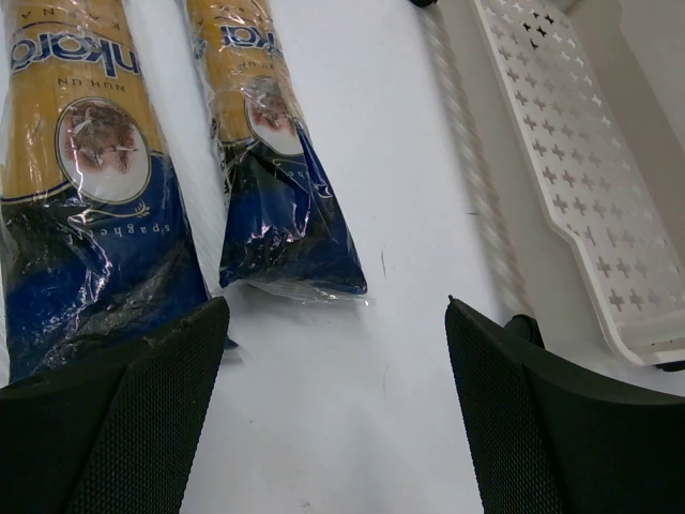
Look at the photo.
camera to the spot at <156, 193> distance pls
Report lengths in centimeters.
About 19.4 centimeters.
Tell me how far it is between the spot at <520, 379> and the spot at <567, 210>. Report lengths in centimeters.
Just about 25.8 centimeters.
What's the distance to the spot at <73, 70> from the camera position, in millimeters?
Maybe 195 millimeters.
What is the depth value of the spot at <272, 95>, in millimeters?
Close to 231 millimeters.
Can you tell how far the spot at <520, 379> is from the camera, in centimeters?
Its depth is about 8.2 centimeters.
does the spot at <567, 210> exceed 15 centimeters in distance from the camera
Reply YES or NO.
YES.
